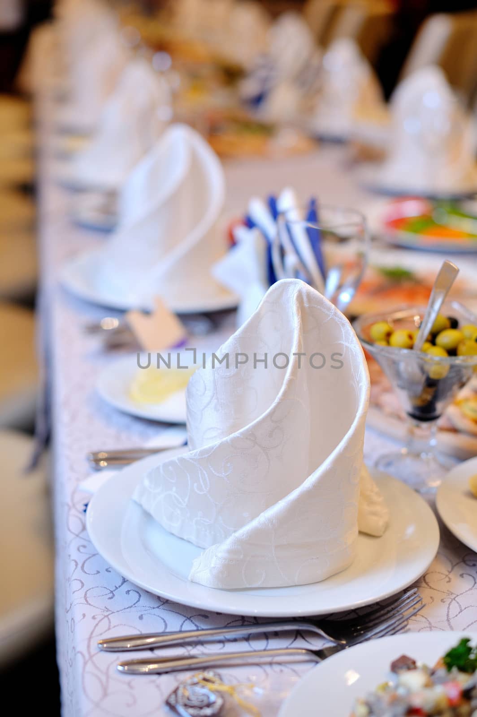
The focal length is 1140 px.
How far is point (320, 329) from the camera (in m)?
0.728
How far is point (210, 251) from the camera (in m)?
1.241
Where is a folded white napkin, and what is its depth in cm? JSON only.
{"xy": [273, 451], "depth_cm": 71.5}
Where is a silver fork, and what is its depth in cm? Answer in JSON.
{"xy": [310, 625], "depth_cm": 69.4}
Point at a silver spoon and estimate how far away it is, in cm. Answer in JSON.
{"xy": [436, 300], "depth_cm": 84.8}
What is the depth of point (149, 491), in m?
0.765
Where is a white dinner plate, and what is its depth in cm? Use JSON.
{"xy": [324, 597], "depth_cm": 69.5}
